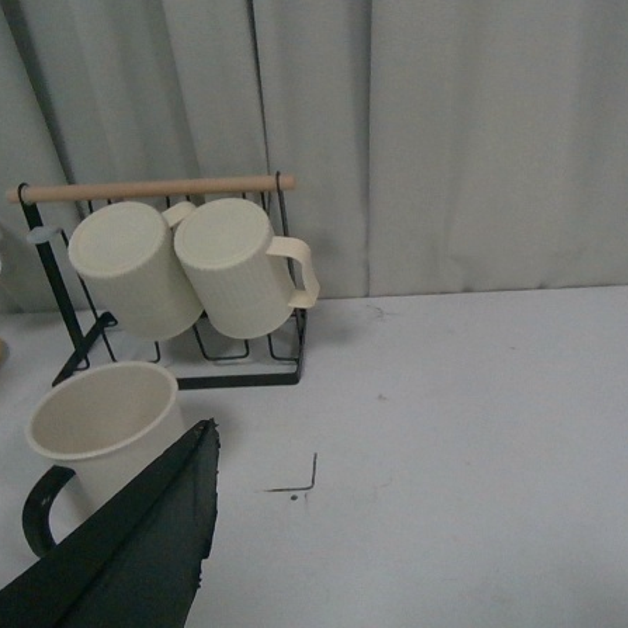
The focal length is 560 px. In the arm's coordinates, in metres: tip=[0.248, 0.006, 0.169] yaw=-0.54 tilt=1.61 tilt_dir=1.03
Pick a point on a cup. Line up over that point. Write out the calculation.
Cup: pixel (103, 417)
Going straight down, the gripper lands: below the image
Error right in the image ≈ -0.218 m
Error up in the image ≈ 0.239 m
Image right, in the arm's axes = (cos(yaw), sin(yaw)) = (cos(-0.54), sin(-0.54)) = (0.858, -0.514)
Image up, in the arm's axes = (-sin(yaw), cos(yaw)) = (0.514, 0.858)
Move = error right × image right + error up × image up = -0.218 × (0.858, -0.514) + 0.239 × (0.514, 0.858) = (-0.064, 0.317) m
Goal = tip + move = (0.248, 0.006) + (-0.064, 0.317) = (0.184, 0.323) m
Distance to move = √((-0.064)² + 0.317²) = 0.323 m
Lined up already (within 0.02 m)? 0.323 ≥ 0.02, so no
